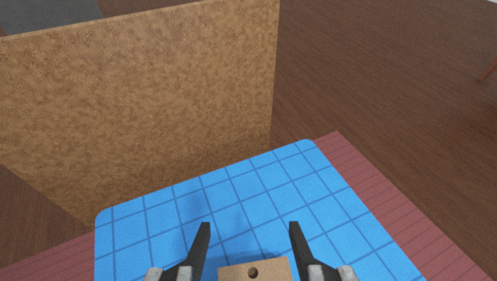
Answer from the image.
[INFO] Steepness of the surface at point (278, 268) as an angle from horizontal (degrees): 0
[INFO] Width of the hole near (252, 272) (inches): 0.6
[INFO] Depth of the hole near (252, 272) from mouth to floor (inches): 0.7
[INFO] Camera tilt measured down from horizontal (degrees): 48
